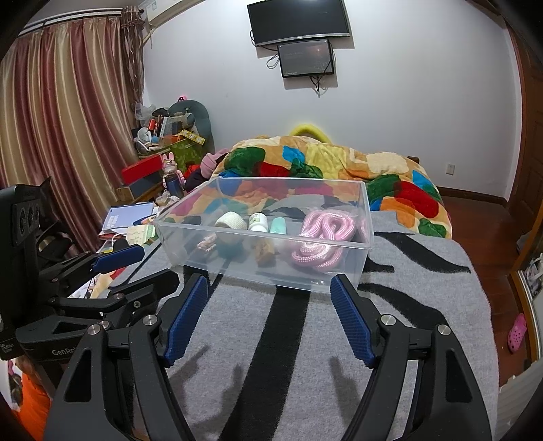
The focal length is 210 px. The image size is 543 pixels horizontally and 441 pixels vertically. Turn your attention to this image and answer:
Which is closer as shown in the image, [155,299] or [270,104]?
[155,299]

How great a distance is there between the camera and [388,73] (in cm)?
104.7

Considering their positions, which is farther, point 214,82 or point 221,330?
point 214,82

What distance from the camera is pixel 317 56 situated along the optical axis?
111.1 centimetres

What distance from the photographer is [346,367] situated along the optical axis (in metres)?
0.138

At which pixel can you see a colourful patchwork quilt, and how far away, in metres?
(339, 166), 0.780 metres

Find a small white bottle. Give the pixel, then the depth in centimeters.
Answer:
(257,222), 29.6 centimeters

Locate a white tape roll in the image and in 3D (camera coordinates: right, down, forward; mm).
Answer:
(231, 221), at (-43, -6, 260)

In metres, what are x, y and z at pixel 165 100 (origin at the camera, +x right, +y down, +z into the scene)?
(-1.054, -1.306, 1.717)

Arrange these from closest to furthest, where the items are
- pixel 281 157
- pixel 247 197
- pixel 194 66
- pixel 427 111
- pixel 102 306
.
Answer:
pixel 102 306, pixel 247 197, pixel 281 157, pixel 427 111, pixel 194 66

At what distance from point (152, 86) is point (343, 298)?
8.255 feet

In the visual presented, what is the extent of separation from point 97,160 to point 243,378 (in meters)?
1.896

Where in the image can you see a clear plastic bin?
(317,276)

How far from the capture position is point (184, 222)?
0.978 feet

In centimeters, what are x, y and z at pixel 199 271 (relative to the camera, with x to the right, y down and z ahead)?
(-9.0, 6.3, 26.8)

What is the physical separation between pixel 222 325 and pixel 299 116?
1.675 meters

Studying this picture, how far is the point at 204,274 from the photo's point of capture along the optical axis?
26.4cm

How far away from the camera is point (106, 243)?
0.829m

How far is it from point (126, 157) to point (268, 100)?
1355mm

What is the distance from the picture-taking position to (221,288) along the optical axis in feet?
0.786

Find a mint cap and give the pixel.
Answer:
[278,225]

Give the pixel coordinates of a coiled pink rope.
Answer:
(321, 234)

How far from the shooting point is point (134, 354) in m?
0.052
